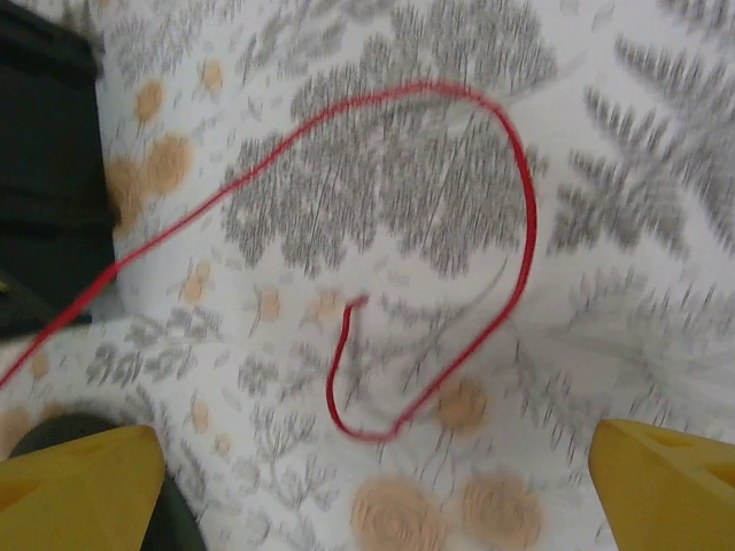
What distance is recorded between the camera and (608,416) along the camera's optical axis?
14.3cm

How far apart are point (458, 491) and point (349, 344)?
6.8cm

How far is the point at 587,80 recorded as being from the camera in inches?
5.84

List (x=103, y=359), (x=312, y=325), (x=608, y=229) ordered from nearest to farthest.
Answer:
(x=608, y=229) < (x=312, y=325) < (x=103, y=359)

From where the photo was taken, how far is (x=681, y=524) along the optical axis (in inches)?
2.69

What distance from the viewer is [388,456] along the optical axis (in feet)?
0.574

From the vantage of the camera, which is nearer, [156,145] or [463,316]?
[463,316]

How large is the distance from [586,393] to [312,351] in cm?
10.6

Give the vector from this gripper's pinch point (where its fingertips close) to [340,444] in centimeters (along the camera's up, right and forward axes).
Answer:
(-3.4, -1.4, 9.1)

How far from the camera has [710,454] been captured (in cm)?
7.4

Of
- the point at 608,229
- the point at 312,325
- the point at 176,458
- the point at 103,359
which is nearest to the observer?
the point at 608,229

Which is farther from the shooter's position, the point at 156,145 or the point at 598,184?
the point at 156,145

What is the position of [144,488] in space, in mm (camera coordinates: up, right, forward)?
(-42, -45, 88)

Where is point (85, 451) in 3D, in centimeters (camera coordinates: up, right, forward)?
(-3.2, -5.1, 8.0)

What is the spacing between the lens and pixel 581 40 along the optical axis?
0.149 m

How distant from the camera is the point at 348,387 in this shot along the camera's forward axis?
183 millimetres

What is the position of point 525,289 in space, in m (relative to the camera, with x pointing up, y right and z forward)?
(-0.005, 0.054, 0.155)

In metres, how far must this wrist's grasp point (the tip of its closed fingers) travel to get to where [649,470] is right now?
0.050

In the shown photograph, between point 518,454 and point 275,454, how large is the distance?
10.4 cm

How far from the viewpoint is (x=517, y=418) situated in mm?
155

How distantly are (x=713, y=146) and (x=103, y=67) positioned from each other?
29.7 cm

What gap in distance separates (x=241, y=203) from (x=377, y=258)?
2.95 inches

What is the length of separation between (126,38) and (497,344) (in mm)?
257

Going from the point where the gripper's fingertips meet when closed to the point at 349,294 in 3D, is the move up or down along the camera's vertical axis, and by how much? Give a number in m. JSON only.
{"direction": "up", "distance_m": 0.028}

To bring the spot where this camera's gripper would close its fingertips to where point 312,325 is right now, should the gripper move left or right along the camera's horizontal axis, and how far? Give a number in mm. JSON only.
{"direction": "left", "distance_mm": 26}

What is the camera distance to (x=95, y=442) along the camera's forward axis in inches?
3.27

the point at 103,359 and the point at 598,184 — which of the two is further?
the point at 103,359
